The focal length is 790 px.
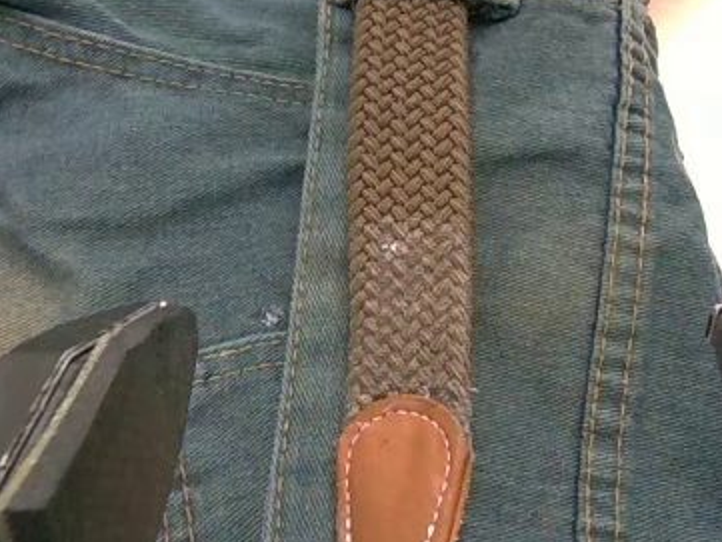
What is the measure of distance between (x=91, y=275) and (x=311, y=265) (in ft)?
0.150

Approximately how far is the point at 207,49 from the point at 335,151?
0.149 feet

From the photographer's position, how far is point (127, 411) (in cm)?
7.5

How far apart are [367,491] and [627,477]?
0.173 feet

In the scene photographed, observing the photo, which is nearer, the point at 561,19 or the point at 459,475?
the point at 459,475

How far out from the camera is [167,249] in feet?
0.567

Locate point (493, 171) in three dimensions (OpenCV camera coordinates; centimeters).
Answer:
(3.0, -2.3, 17.8)

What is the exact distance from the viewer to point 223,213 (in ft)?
0.582

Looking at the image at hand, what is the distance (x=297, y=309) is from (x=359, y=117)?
4.5 cm

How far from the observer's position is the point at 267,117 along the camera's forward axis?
18.8cm

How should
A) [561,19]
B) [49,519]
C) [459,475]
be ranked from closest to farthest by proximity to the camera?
[49,519]
[459,475]
[561,19]

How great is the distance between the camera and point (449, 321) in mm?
154

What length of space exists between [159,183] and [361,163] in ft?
0.146

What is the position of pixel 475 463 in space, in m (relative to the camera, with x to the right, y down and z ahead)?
(0.022, 0.038, 0.152)

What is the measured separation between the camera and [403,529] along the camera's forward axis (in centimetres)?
13.8

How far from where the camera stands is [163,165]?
0.177 meters

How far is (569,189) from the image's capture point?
17.6 cm

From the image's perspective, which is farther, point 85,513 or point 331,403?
point 331,403

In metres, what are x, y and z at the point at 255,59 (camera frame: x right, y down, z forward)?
(-0.026, -0.051, 0.195)

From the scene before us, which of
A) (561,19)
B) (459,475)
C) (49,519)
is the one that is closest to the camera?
(49,519)

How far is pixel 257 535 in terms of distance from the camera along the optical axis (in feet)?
0.481

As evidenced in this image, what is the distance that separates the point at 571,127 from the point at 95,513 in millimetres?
145

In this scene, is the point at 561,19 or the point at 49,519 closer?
the point at 49,519
